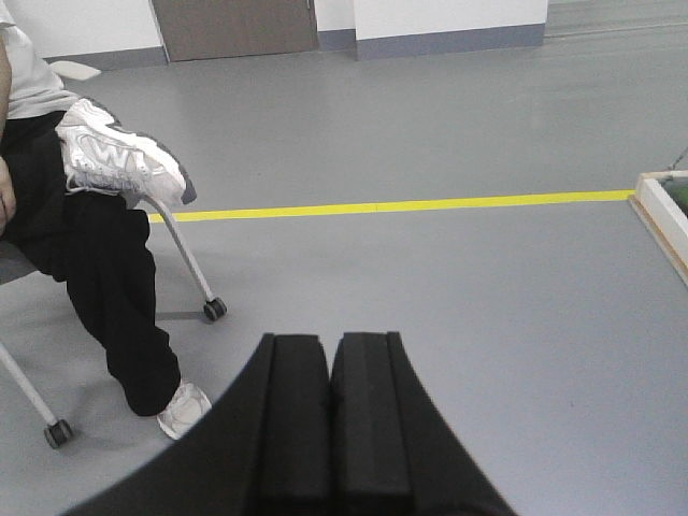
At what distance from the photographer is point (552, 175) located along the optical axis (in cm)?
180.5

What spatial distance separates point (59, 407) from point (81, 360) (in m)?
0.142

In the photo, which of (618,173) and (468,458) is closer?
(468,458)

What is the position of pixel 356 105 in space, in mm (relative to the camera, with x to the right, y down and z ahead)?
(110, -609, 2492)

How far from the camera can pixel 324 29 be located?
316.3cm

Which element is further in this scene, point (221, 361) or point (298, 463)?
point (221, 361)

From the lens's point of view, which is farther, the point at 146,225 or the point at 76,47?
the point at 76,47

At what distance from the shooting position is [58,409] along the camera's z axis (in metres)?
1.251

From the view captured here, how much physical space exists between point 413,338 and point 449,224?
19.18 inches

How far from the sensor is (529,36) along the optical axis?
2834 mm

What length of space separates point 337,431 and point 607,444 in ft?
3.666

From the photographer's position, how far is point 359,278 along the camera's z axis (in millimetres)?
1492

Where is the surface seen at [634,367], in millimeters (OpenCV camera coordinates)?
(646, 282, 1149)

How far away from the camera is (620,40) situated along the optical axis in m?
2.748

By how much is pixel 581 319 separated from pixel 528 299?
12.8 centimetres

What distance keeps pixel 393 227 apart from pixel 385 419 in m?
1.583

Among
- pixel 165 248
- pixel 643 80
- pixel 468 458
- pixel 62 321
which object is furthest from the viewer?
pixel 643 80

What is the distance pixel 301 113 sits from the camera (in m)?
2.499

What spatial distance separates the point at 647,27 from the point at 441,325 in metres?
2.458

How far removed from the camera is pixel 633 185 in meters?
1.702

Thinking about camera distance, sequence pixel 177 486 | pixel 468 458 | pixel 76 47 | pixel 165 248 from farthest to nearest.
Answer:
pixel 76 47, pixel 165 248, pixel 468 458, pixel 177 486

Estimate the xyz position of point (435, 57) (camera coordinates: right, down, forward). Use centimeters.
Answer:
(55.6, -96.3, 288.1)

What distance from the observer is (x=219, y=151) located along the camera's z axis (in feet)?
7.504
